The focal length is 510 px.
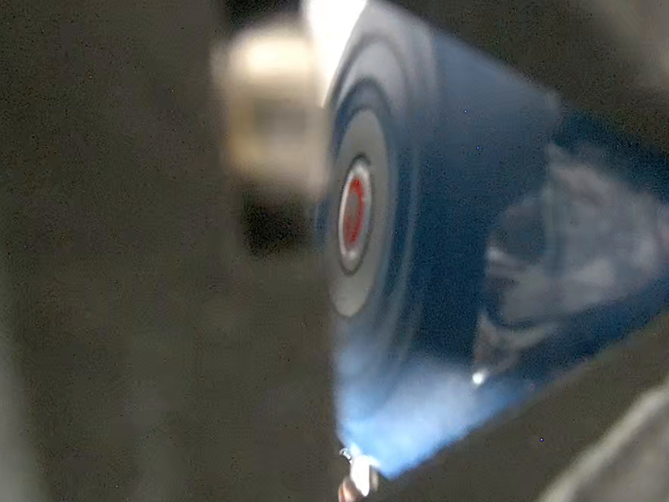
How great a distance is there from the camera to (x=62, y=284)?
0.022 metres

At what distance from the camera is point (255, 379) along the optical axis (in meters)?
0.025

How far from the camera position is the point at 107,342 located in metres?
0.022

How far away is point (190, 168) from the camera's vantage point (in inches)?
1.04

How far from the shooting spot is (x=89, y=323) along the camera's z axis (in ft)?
0.073

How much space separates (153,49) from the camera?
0.087 feet

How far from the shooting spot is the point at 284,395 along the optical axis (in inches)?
0.99

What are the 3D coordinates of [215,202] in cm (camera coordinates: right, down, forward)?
(-0.6, -0.2, 2.6)

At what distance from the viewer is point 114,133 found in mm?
25

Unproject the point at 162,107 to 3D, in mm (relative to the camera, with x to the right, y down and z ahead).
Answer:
(-8, -6, 26)

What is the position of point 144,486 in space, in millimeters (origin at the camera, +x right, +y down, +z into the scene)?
(-9, 11, 24)

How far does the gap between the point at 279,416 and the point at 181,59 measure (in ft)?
0.057

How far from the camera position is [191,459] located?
25 millimetres
